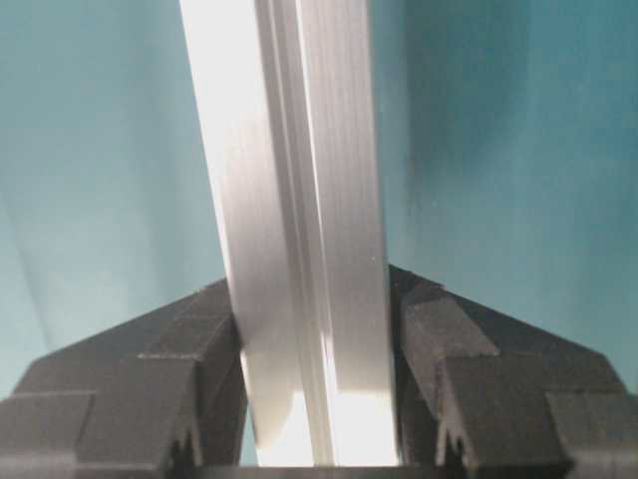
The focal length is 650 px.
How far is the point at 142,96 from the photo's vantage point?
314 millimetres

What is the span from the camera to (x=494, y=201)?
32.9cm

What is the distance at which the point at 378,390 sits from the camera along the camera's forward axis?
0.407 feet

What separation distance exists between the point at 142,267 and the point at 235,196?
25.4 cm

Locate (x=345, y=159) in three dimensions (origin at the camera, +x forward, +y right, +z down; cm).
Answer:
(11.2, 0.5, -1.5)

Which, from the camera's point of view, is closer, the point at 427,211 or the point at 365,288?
the point at 365,288

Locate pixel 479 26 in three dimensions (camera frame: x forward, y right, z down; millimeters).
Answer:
(295, 75, -101)

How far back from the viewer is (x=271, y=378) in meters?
0.12

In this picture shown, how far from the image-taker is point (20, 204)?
0.34 meters

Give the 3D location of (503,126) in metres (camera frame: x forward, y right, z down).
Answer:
(0.313, 0.091, -0.059)

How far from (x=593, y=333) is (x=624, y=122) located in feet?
0.39

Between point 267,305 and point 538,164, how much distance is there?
0.788 feet

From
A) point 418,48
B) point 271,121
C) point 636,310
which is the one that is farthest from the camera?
point 636,310

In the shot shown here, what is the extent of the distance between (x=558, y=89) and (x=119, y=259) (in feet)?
0.79

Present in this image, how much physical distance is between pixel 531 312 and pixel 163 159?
21.3 cm

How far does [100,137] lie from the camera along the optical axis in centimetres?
32.2

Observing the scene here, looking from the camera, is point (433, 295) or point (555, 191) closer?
point (433, 295)

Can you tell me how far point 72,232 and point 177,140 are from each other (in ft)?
0.26

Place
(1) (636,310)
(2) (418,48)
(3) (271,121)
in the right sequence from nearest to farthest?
(3) (271,121)
(2) (418,48)
(1) (636,310)

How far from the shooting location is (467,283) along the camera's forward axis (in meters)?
0.35

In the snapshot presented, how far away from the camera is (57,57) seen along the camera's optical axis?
1.003 ft

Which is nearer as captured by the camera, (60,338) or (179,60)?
(179,60)

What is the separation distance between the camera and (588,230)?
0.33m
